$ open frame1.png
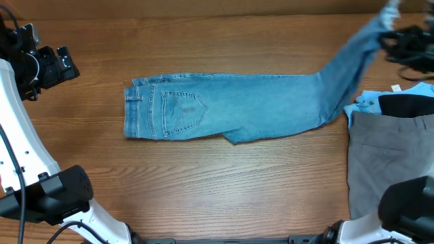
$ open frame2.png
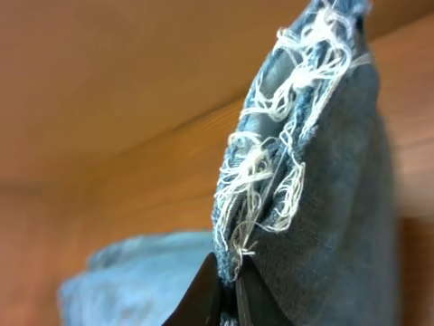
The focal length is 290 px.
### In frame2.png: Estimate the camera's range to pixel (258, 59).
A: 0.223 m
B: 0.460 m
B: 0.460 m

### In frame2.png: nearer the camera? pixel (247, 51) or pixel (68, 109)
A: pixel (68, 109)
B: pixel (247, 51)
B: pixel (247, 51)

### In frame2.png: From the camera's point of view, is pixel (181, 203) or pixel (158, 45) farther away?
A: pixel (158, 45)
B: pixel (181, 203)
B: pixel (181, 203)

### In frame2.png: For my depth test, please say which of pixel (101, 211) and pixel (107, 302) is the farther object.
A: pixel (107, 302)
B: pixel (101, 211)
B: pixel (101, 211)

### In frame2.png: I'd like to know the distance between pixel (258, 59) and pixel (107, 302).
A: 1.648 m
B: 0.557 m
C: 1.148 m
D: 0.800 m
B: 0.557 m

